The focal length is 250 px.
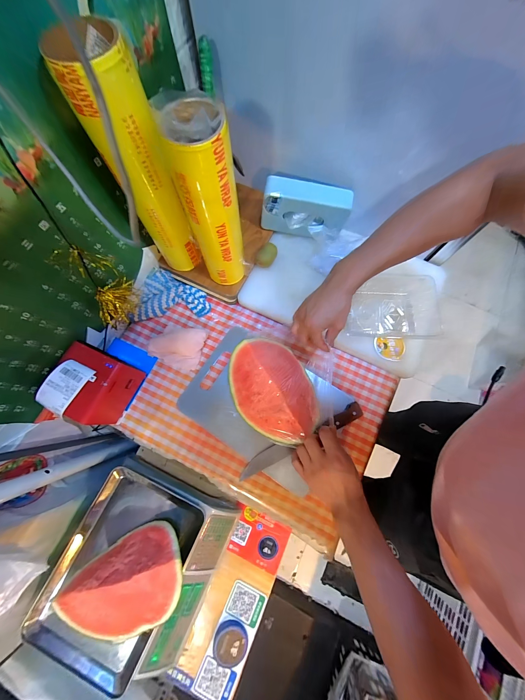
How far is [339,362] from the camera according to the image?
1.907ft

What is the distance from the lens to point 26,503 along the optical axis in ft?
1.576

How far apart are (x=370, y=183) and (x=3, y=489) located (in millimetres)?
899

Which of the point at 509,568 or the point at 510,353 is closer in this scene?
the point at 509,568

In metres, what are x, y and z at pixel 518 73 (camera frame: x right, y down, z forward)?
(0.339, -0.366, 0.325)

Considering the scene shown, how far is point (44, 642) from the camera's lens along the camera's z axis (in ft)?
1.589

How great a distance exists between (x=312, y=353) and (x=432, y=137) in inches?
17.67

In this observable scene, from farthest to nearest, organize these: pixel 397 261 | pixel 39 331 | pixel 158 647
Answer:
pixel 158 647, pixel 39 331, pixel 397 261

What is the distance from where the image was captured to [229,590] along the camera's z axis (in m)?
0.618

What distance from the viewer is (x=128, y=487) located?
0.561m

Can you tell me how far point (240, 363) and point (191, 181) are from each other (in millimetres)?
297

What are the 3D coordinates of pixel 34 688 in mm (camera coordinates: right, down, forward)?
(-505, 748, 543)

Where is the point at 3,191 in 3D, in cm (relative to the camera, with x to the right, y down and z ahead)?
(-33.6, -20.6, 31.8)

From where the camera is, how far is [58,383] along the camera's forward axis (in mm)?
440

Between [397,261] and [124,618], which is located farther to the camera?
[124,618]

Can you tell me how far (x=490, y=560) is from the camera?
0.227 meters

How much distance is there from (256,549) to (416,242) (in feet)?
2.522

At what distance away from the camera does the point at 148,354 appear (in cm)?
58.7

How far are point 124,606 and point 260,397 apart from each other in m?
0.440

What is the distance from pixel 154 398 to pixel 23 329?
26.1 cm

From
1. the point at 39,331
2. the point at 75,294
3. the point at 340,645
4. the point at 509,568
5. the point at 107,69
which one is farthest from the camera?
the point at 340,645

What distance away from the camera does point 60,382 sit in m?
0.441

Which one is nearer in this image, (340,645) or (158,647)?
(158,647)
